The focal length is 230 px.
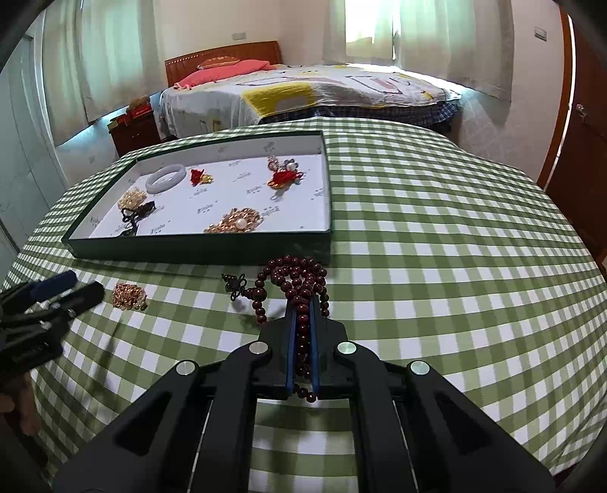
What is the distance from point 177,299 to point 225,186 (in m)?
0.160

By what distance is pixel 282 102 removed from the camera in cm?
57.0

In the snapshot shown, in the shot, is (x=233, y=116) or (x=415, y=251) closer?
(x=415, y=251)

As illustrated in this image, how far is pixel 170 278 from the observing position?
177mm

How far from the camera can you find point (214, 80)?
1558mm

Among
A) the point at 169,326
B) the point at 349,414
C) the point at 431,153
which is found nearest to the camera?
the point at 349,414

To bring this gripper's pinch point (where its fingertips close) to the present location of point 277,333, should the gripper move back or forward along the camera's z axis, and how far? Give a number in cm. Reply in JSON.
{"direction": "back", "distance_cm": 4.5}

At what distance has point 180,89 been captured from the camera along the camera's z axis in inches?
60.92

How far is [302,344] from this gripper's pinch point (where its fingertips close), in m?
0.032

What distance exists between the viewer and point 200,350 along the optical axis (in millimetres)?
133

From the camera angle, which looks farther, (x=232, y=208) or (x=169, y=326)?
(x=232, y=208)

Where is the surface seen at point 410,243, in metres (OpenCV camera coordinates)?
(0.094, -0.001, 0.192)

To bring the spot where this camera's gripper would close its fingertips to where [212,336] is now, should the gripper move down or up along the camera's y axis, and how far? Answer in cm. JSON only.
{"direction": "down", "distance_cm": 2.6}

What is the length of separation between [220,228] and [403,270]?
0.539 ft

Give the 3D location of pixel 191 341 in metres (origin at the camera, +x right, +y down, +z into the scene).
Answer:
(-0.077, 0.066, 0.138)

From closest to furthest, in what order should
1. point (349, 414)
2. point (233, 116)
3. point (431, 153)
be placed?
point (349, 414)
point (431, 153)
point (233, 116)

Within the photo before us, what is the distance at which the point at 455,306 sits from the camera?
0.144 meters

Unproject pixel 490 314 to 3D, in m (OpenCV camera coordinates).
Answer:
(0.146, 0.054, 0.134)

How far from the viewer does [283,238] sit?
15.8 centimetres

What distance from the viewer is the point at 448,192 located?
25.1cm

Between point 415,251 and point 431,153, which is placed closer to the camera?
point 415,251

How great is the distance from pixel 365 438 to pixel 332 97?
80.4cm

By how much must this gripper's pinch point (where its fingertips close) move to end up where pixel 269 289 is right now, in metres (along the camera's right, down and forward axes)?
(-0.025, -0.004, 0.038)

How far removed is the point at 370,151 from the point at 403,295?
251 mm

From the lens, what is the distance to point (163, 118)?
1699mm

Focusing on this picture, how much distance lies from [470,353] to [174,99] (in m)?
1.880

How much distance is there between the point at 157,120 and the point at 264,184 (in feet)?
7.226
